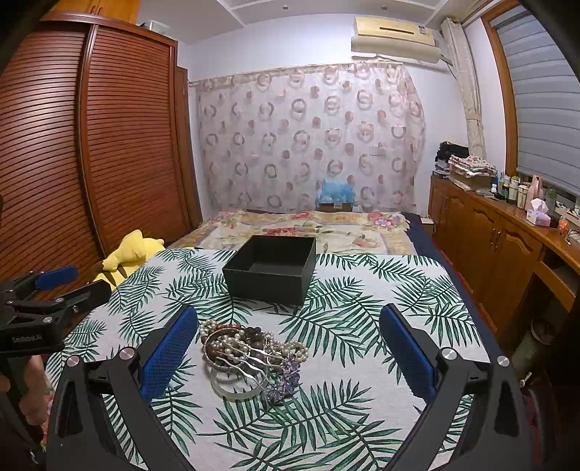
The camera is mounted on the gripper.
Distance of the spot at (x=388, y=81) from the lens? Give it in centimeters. 153.4 centimeters.
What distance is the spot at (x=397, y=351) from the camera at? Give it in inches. It's roughly 3.3 inches from the lens.
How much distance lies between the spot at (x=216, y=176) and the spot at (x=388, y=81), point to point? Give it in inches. I'd say 80.4 inches.
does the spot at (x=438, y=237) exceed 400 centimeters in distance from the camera No
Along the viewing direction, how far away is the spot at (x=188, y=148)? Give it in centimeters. Close to 208.6 centimeters.
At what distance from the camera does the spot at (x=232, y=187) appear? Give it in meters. 2.296 meters.
